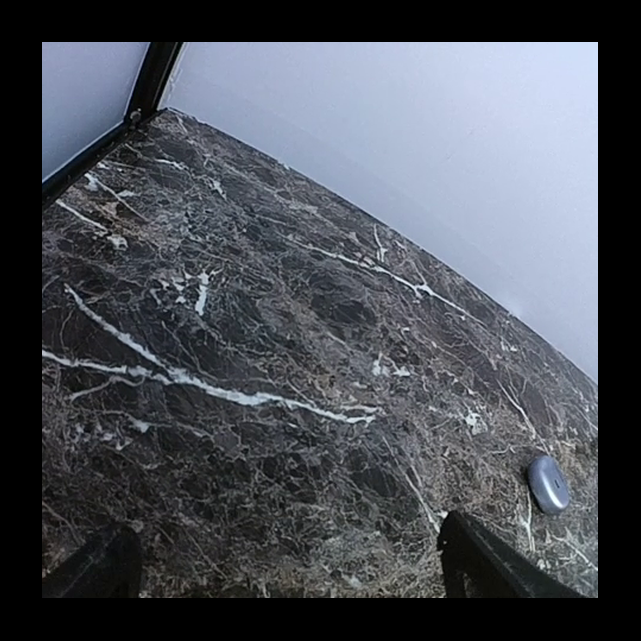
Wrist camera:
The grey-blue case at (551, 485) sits 350 mm from the gripper's fingertips.
